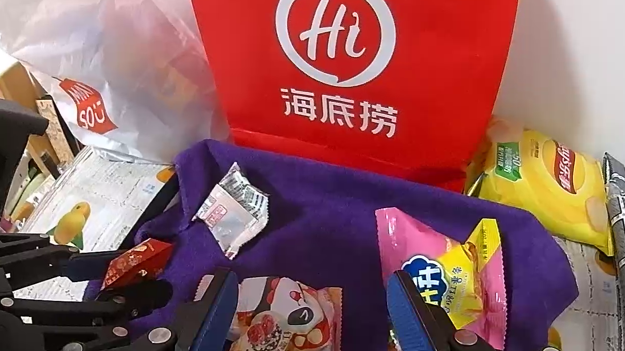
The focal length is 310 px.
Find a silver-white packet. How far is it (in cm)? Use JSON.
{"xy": [233, 208], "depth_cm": 25.7}
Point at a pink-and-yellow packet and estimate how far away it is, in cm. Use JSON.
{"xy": [454, 272], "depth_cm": 16.0}
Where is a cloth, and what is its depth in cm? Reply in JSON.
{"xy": [322, 216], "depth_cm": 27.2}
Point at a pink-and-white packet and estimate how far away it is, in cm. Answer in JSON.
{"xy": [281, 322], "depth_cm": 15.0}
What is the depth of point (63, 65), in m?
0.206
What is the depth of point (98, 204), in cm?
30.9
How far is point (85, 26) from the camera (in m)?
0.191
